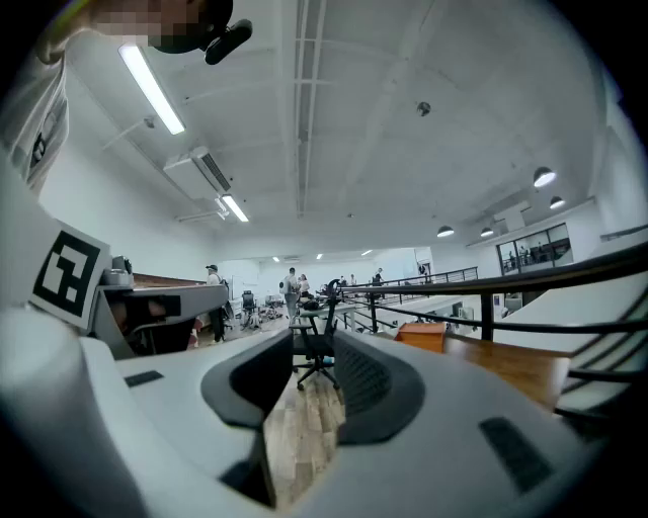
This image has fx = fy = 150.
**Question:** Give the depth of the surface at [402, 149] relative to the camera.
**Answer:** 92.4 in from the camera.

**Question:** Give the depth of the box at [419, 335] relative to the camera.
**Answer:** 25.7 in from the camera.

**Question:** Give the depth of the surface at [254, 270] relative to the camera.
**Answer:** 240.3 in from the camera.

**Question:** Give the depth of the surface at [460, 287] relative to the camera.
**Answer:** 24.8 in from the camera.

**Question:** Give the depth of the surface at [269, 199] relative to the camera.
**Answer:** 144.0 in from the camera.

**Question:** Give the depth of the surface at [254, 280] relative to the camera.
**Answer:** 238.8 in from the camera.

